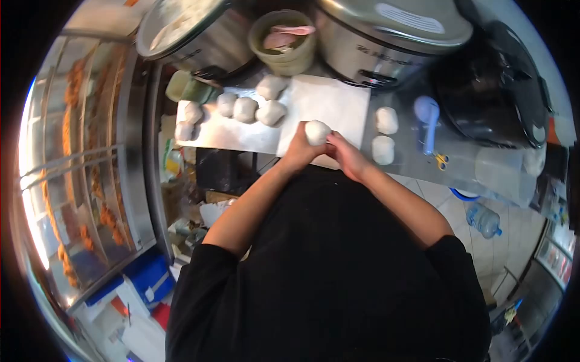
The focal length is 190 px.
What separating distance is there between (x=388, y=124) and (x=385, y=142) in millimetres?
59

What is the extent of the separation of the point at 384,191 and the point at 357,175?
0.234ft

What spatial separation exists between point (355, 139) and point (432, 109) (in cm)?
30.5

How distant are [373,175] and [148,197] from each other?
101.8 cm

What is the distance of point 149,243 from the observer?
77.1cm

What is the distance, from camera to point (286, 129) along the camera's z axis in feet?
1.92

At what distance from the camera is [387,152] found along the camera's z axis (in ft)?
1.71

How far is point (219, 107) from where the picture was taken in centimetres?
55.1

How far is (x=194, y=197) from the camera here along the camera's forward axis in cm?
150.1

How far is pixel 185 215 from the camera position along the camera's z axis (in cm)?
143.4

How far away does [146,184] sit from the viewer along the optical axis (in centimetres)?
71.3

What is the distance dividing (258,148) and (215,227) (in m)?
0.35

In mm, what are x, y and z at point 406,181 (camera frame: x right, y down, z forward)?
(913, -55, 1402)

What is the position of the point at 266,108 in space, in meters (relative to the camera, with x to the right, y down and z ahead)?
(-0.103, -0.245, 0.530)

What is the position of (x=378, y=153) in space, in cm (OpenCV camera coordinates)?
(24.0, -10.5, 52.5)

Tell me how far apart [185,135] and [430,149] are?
2.904ft

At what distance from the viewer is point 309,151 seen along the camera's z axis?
42.4 cm

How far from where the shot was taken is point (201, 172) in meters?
1.11
